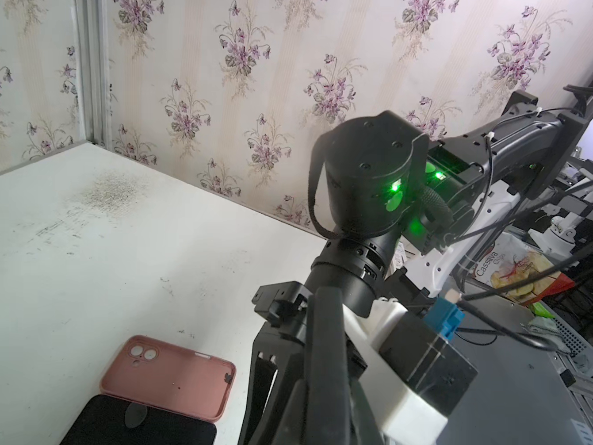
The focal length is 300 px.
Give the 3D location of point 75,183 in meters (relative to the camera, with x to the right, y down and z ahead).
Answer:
(-0.434, -0.072, 0.650)

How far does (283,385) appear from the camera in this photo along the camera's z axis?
0.572 ft

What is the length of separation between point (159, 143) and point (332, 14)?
0.527m

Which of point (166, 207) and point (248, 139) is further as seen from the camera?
point (248, 139)

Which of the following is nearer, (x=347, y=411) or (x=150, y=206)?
(x=347, y=411)

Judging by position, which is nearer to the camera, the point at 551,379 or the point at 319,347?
the point at 319,347

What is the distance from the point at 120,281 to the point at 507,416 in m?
0.703

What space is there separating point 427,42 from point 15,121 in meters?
0.843

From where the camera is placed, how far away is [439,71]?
0.615 meters

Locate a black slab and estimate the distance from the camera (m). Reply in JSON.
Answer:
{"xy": [135, 441], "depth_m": 0.346}

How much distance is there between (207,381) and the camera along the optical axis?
0.419m

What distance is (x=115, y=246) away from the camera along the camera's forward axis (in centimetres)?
55.7

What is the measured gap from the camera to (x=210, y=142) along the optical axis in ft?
2.634

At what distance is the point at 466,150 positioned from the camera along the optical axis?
0.285 meters

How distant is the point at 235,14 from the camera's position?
0.655 metres

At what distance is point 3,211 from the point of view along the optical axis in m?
0.550

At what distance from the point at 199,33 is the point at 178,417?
689mm

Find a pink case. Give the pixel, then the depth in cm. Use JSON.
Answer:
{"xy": [167, 377], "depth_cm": 40.9}

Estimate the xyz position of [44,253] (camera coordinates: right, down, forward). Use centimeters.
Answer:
(-38.5, 4.5, 50.9)
